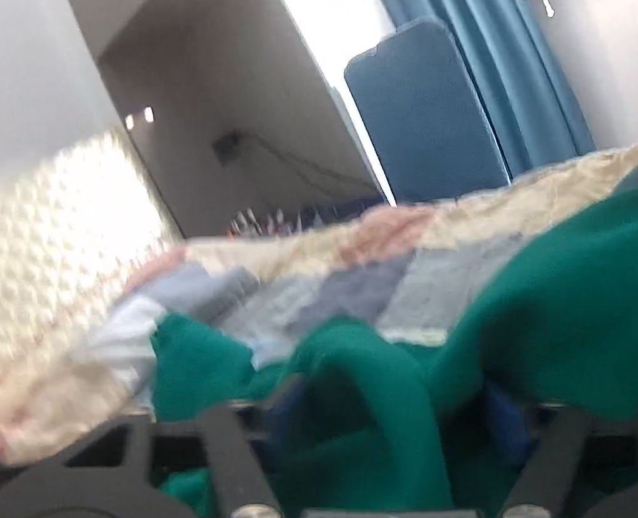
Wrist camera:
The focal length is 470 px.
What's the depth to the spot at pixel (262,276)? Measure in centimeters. It's 87.3cm away.
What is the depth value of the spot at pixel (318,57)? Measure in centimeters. Estimated at 137.8cm.
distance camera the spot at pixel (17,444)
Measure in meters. Estimated at 0.576m.
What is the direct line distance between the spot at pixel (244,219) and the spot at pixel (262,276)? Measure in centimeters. Close to 76.2cm.
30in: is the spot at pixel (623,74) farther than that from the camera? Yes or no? Yes
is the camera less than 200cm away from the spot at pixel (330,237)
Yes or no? Yes
